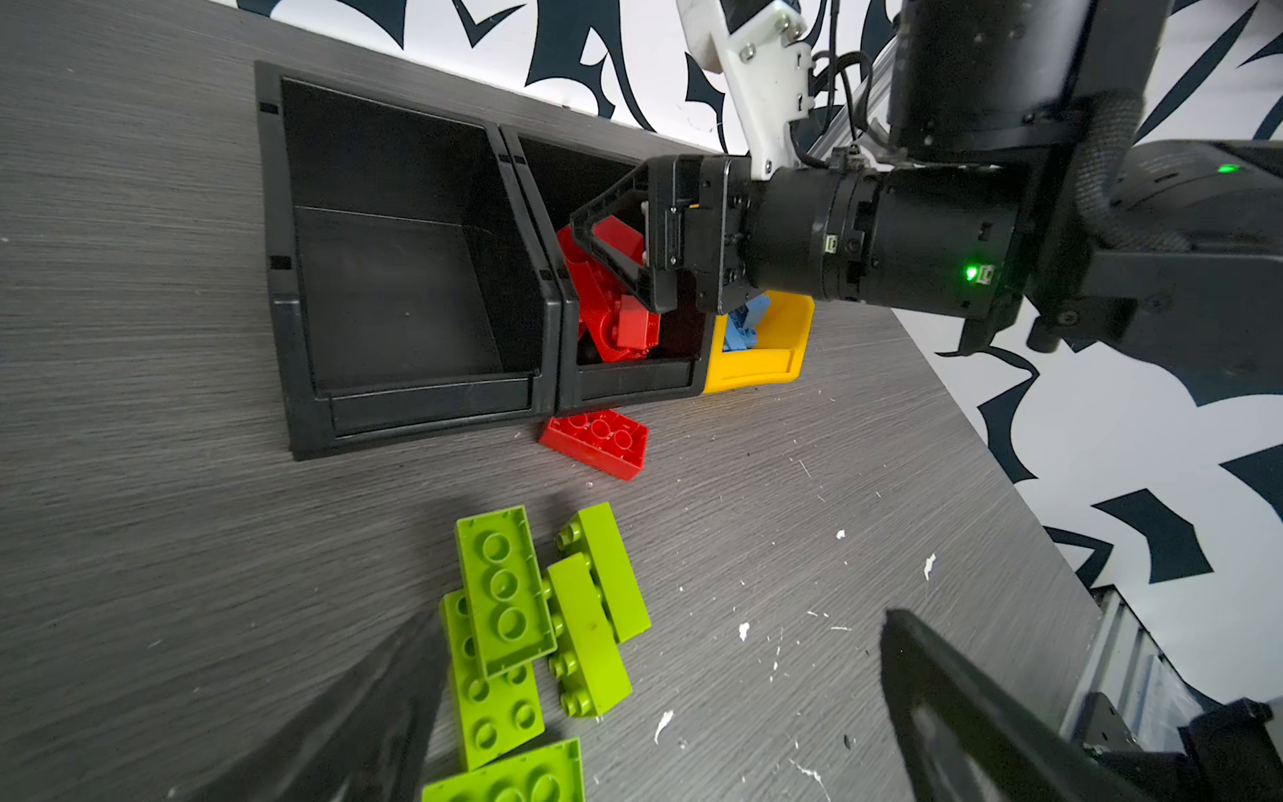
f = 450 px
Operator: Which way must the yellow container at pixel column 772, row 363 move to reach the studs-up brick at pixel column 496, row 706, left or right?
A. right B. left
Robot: B
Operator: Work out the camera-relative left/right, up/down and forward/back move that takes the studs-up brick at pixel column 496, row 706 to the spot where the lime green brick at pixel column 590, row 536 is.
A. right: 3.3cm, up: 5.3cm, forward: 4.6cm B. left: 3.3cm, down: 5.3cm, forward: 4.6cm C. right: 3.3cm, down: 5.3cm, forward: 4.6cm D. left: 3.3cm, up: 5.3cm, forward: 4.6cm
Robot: A
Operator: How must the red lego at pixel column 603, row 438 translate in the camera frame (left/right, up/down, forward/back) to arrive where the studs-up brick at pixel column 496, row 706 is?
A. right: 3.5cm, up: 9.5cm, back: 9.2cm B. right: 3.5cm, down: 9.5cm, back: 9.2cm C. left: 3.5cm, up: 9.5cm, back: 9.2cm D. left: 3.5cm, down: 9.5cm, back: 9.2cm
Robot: D
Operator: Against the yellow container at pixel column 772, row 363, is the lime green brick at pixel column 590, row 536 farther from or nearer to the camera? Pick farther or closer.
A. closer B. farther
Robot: A
